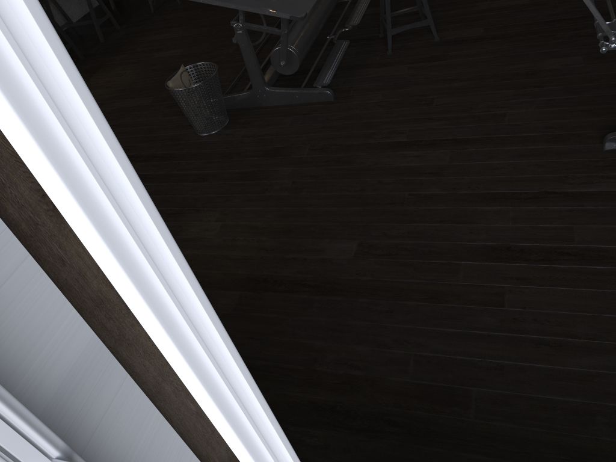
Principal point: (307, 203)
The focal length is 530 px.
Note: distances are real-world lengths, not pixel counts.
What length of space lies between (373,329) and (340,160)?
44.9 inches

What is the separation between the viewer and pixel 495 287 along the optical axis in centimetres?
201

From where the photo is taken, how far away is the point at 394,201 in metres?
2.53

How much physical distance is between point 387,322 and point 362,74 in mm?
2066

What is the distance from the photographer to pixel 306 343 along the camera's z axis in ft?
6.66

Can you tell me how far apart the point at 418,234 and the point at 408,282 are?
0.28m

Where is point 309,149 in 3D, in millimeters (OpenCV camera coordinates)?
(9, -308, 3057)

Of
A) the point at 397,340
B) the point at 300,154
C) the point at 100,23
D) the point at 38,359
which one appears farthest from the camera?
the point at 100,23

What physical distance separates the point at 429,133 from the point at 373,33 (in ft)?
4.94

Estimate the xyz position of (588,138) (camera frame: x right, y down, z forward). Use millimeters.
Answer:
(1328, -309, 2527)

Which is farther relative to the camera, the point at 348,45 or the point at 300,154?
the point at 348,45

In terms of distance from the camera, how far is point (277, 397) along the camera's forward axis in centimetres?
189

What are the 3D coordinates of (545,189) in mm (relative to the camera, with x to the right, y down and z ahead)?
(1041, -59, 2337)

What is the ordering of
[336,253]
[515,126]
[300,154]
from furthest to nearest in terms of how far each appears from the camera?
[300,154], [515,126], [336,253]

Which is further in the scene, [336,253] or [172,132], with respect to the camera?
[172,132]

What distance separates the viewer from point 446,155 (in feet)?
8.85

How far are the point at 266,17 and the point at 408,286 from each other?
359cm

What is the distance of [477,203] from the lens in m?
2.38

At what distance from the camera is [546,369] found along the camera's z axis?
1717 mm

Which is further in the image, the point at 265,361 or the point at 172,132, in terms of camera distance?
the point at 172,132

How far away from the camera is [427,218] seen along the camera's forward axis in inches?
93.8

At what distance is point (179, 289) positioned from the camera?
0.81ft

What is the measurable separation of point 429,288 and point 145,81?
3332 mm
